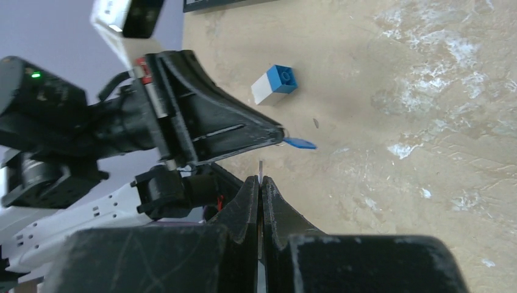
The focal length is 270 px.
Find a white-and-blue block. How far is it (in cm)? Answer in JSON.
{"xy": [275, 85], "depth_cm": 35.5}
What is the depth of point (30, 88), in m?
0.191
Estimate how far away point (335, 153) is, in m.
0.329
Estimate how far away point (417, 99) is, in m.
0.254
